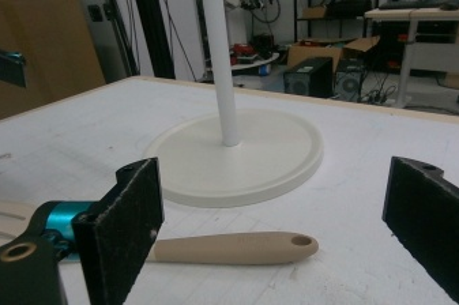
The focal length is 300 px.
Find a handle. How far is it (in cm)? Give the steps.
Position in the image: (268, 248)
Edges: (233, 234), (233, 263)
Apparent size = 263 − 234 = 29 px
Physical size ≈ 2.0 cm
Depth = focal length × physical size ÷ apparent size = 300 × 2.0 ÷ 29 = 20.7 cm
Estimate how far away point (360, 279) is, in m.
0.190
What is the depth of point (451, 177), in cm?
26.9
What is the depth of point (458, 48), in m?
1.602
